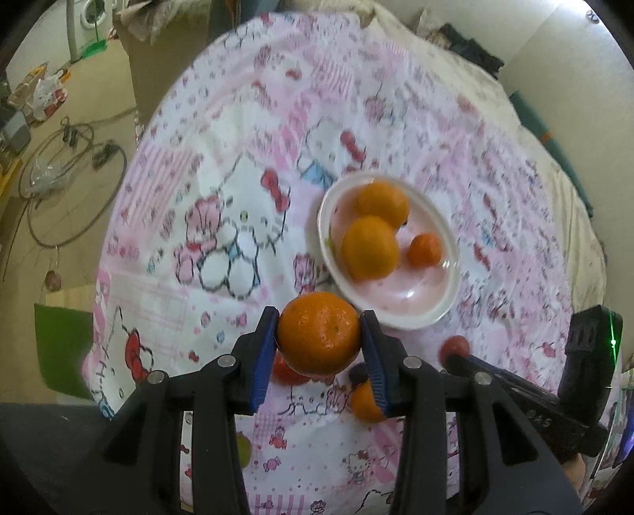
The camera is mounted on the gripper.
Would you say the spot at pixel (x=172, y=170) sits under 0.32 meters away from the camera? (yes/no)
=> yes
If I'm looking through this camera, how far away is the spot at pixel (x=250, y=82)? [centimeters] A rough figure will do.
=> Its depth is about 27 centimeters.
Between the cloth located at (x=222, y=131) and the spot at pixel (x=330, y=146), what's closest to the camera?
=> The closer one is the cloth located at (x=222, y=131).
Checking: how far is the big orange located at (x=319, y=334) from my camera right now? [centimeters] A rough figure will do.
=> Depth: 10 centimeters.
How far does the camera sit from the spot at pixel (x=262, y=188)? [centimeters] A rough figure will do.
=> Estimated at 22 centimeters.
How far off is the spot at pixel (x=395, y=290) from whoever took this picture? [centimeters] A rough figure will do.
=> Estimated at 27 centimeters.
